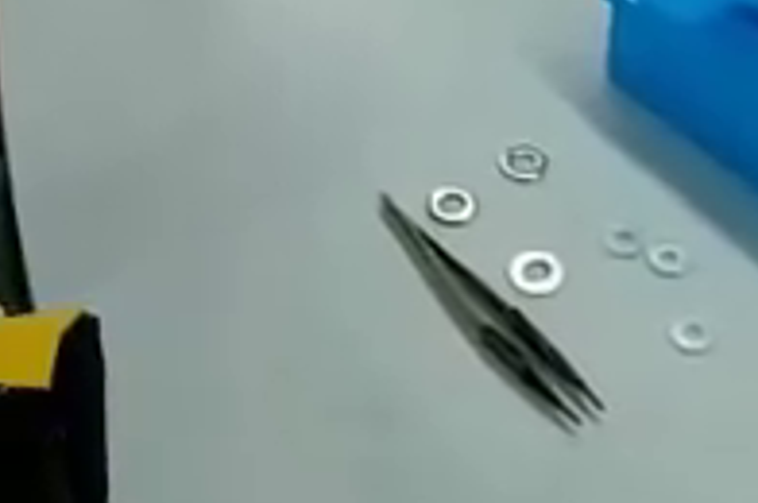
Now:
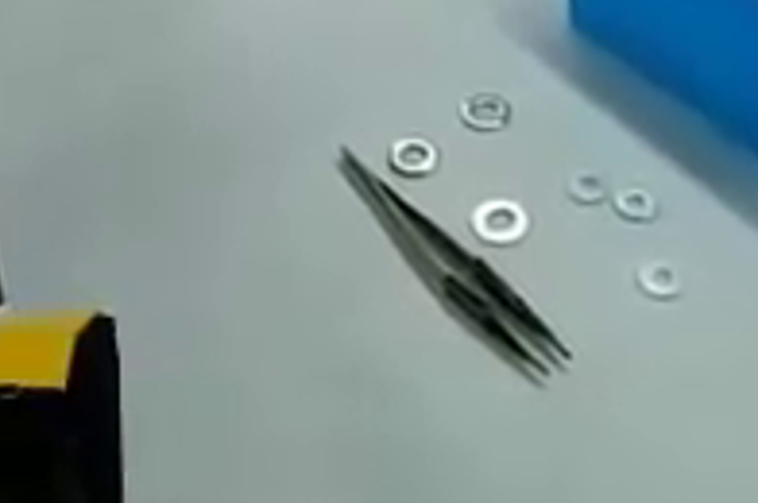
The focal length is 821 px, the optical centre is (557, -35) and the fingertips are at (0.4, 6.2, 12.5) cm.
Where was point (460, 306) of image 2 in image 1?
[497, 355]
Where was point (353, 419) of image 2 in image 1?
[387, 460]
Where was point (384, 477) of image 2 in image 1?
out of view
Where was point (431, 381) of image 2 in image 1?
[463, 426]
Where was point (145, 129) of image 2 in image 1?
[180, 159]
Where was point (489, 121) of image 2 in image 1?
[526, 173]
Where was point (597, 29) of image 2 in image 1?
[634, 84]
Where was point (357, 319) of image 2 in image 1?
[388, 357]
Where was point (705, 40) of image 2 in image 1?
[741, 99]
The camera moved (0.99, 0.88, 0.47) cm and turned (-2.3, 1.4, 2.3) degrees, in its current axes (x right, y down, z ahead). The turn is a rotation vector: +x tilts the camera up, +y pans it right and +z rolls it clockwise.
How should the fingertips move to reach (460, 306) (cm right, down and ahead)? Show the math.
In image 1: (497, 355)
Lens distortion: too large to triangulate
Estimated depth ≈ 25.2 cm
Right of the camera ≈ -3.2 cm
Down from the camera ≈ 11.2 cm
Offset = (right, down, depth) - fingertips = (-3.2, 11.2, 25.2) - (0.4, 6.2, 12.5) = (-3.6, 5.0, 12.7) cm
Between the fingers? no
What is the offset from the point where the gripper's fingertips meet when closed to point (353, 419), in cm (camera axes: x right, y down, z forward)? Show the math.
In image 1: (387, 460)
Lens distortion: too large to triangulate
Estimated depth ≈ 21.3 cm
Right of the camera ≈ -6.1 cm
Down from the camera ≈ 13.6 cm
Offset = (right, down, depth) - fingertips = (-6.1, 13.6, 21.3) - (0.4, 6.2, 12.5) = (-6.5, 7.4, 8.8) cm
Between the fingers? no
